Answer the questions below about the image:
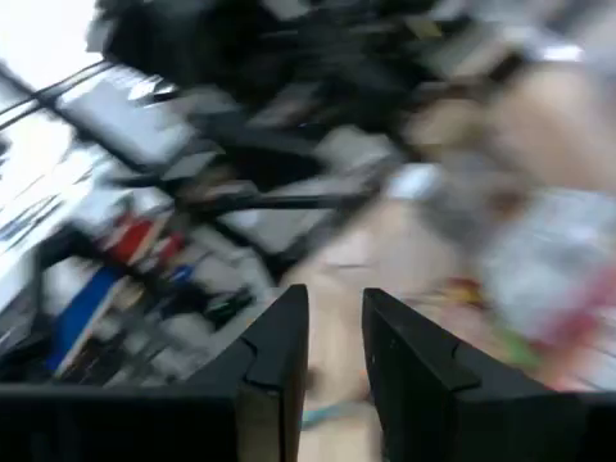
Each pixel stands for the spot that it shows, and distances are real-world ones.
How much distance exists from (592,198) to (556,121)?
7.78 inches

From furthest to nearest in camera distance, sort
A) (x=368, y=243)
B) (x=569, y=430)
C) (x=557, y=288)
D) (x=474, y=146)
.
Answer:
(x=368, y=243), (x=474, y=146), (x=557, y=288), (x=569, y=430)

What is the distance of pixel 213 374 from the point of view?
0.061 metres

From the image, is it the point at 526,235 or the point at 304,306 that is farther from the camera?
the point at 526,235

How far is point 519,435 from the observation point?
0.044m

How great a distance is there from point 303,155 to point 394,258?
1.253ft

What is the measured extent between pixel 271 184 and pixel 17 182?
3.971 m

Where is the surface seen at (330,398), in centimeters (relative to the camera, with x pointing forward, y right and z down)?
(50.3, 2.7, 20.3)

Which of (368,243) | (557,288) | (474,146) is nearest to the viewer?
(557,288)

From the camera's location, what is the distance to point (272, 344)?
0.072m

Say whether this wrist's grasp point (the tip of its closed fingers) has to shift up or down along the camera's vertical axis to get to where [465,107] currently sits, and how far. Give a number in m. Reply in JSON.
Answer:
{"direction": "up", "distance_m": 0.145}

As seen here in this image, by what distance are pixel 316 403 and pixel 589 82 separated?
0.492 m

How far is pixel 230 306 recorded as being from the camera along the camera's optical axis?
0.990m

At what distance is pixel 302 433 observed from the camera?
0.505m

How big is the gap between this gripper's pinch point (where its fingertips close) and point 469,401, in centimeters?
5.5

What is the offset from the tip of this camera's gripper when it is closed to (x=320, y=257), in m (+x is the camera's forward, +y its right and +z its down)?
(0.682, 0.015, 0.031)

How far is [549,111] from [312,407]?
0.463 m

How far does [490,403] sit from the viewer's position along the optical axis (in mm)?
51

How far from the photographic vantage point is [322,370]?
55.3cm

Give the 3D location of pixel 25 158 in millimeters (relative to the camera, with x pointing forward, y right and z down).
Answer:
(3411, -2370, -607)

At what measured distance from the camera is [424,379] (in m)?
0.067

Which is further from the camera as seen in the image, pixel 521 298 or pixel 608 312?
pixel 521 298

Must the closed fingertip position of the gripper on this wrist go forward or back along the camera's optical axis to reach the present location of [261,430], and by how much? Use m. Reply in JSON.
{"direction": "back", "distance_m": 0.065}

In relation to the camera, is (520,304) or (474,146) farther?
(474,146)

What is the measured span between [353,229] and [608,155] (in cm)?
40.9

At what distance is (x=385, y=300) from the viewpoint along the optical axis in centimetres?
9.5

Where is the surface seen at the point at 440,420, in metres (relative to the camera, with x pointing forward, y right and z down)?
(0.062, 0.020, 0.028)
